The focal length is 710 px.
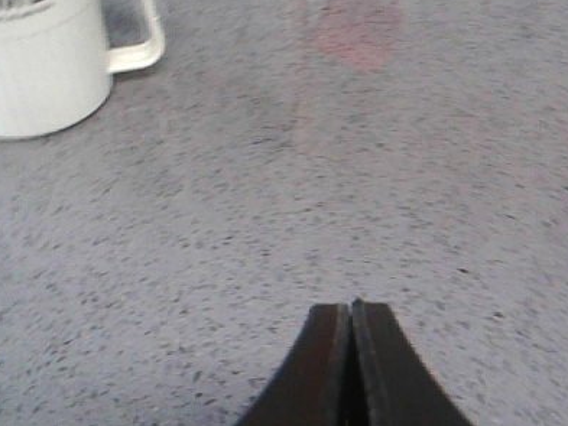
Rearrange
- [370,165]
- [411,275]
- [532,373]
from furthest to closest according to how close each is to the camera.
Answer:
[370,165], [411,275], [532,373]

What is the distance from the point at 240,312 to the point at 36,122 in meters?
0.15

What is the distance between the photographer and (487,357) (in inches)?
10.09

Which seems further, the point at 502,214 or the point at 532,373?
the point at 502,214

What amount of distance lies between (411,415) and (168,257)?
0.23 meters

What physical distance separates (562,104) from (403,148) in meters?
0.09

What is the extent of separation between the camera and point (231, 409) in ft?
0.81

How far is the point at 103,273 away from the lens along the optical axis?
11.56 inches

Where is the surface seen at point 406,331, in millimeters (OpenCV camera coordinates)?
(46, 44, 266)

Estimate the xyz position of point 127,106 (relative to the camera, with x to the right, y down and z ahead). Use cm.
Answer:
(-7.9, -5.5, 37.2)

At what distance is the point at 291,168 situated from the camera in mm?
334

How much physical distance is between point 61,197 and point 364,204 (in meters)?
0.13

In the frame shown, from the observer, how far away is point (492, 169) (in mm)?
328

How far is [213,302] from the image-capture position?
0.28 metres

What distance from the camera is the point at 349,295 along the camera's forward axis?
0.28 metres

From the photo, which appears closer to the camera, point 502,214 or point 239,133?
point 502,214

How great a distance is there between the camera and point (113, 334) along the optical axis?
0.894 ft

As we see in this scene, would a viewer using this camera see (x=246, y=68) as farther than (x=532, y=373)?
Yes

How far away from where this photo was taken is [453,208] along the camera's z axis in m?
0.31

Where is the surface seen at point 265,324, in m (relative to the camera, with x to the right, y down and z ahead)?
(-0.007, 0.042, 0.271)

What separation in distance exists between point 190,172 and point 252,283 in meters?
0.07

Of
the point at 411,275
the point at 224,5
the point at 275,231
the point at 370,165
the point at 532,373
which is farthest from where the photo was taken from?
the point at 224,5

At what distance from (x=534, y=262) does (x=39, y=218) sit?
20.9 centimetres
